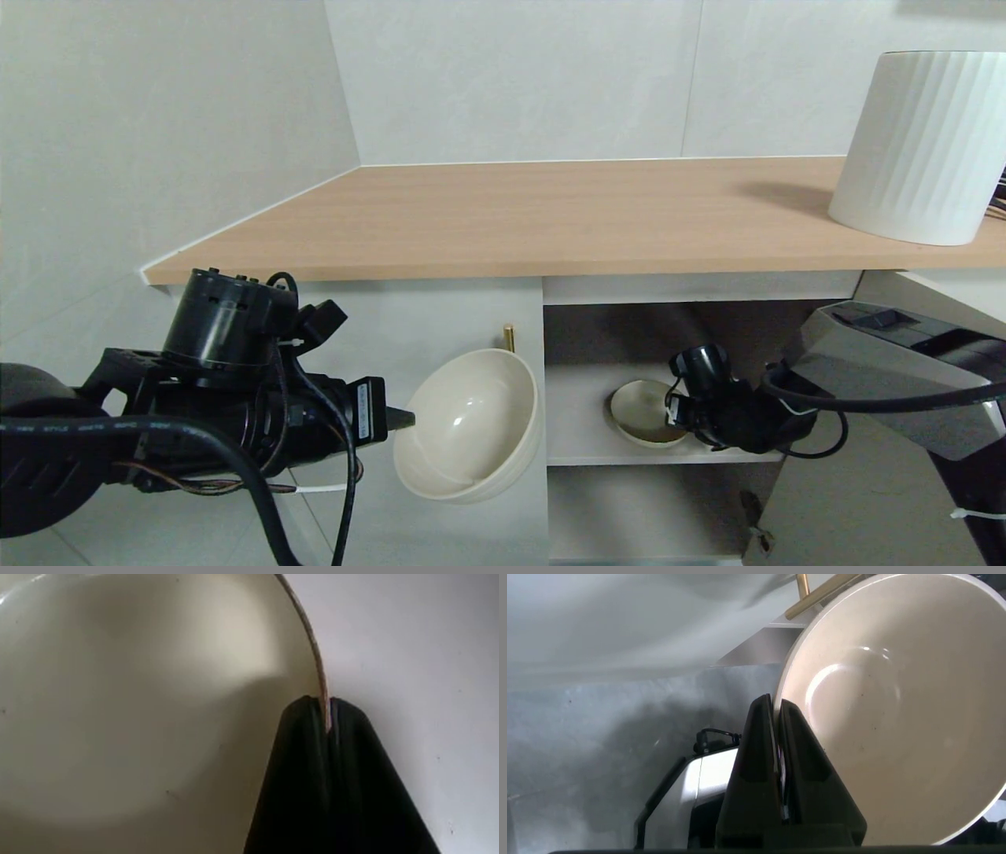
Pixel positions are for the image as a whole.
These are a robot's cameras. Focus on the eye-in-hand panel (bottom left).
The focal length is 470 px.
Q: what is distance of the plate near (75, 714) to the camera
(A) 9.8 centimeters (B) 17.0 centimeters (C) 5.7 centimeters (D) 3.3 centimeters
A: B
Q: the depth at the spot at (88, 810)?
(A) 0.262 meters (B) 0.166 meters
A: B
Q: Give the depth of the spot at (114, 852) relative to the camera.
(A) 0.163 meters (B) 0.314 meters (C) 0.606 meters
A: A
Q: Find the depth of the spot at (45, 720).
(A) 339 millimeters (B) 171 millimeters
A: B
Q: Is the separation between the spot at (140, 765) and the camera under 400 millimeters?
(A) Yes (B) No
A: A
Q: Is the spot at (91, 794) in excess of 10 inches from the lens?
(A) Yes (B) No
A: B
